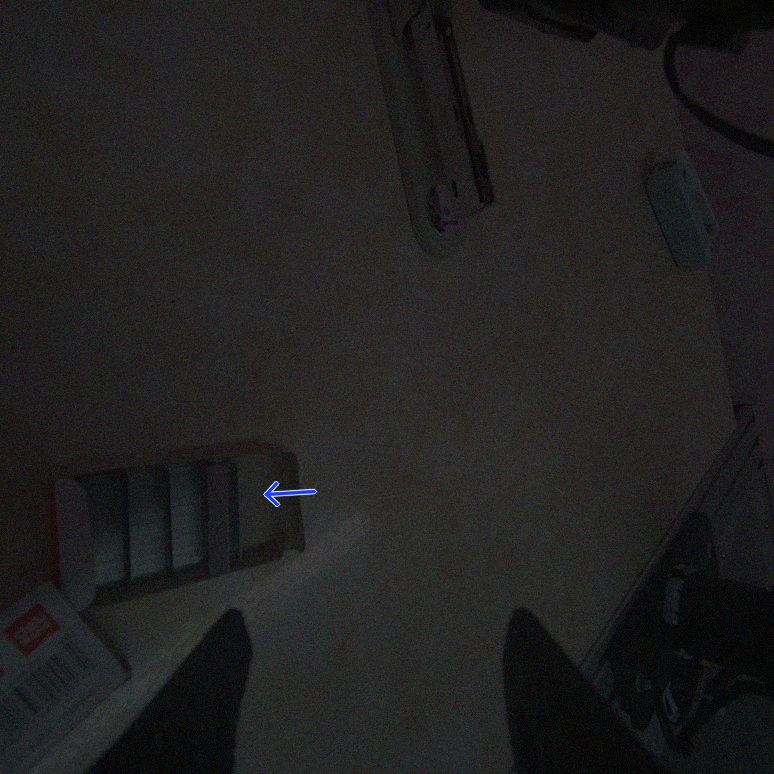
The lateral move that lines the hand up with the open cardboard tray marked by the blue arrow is 4.3 cm to the left.
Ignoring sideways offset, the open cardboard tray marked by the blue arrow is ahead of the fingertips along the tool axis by 8.0 cm.
